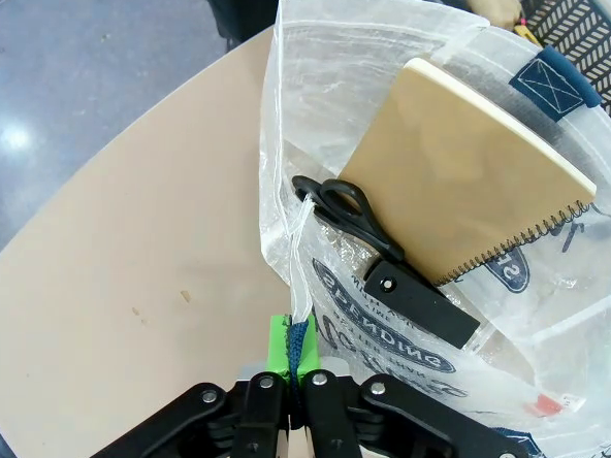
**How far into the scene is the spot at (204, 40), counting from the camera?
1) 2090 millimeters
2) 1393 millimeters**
2

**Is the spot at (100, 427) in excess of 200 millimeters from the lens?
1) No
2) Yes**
2

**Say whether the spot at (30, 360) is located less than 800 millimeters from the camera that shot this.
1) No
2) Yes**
2

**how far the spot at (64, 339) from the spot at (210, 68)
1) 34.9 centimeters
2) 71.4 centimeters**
1

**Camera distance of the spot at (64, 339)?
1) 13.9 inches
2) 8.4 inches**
1

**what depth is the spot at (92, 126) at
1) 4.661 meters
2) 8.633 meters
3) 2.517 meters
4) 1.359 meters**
4

